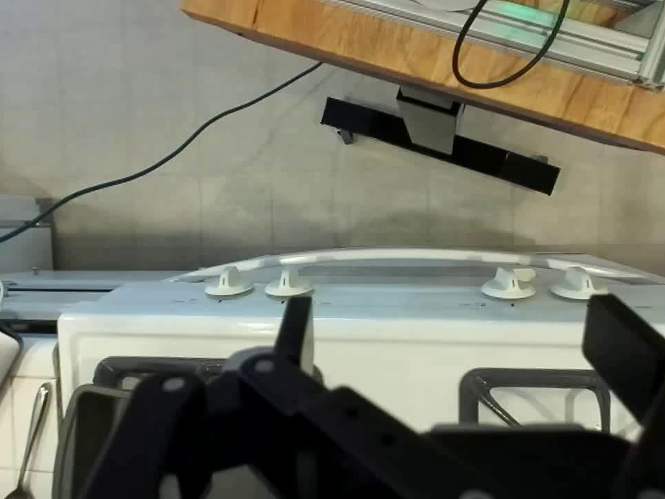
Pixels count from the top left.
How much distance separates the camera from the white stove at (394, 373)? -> 525 millimeters
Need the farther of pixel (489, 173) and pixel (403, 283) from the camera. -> Pixel (489, 173)
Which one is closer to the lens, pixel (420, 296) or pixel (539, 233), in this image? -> Pixel (420, 296)
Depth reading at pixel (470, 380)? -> 503 millimeters
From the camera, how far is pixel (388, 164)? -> 1422 millimeters
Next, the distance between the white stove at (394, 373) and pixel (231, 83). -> 1229 millimeters
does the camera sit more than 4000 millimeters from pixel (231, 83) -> No
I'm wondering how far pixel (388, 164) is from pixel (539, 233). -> 449 millimeters
